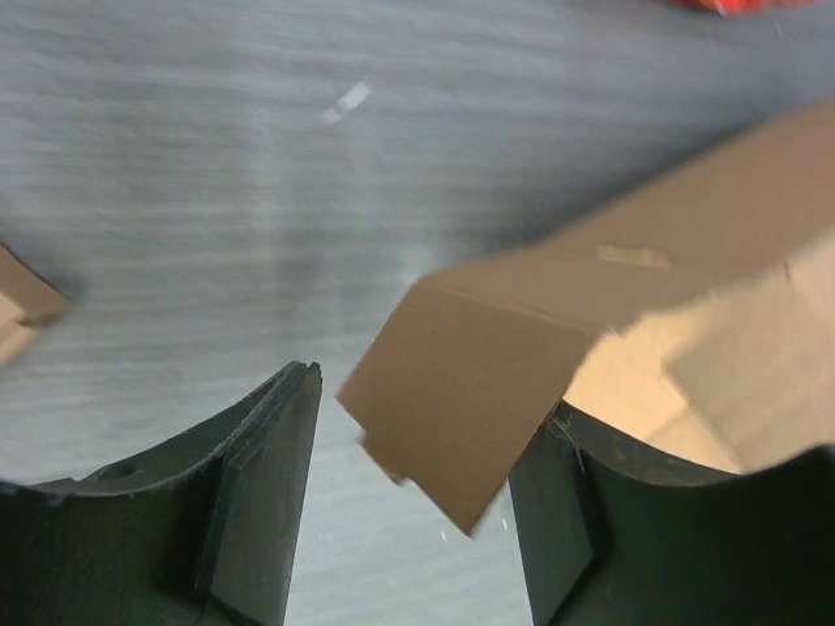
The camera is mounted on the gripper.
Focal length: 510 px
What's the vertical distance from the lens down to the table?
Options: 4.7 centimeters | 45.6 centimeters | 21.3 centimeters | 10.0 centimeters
21.3 centimeters
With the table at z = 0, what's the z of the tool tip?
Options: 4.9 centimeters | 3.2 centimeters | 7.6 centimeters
7.6 centimeters
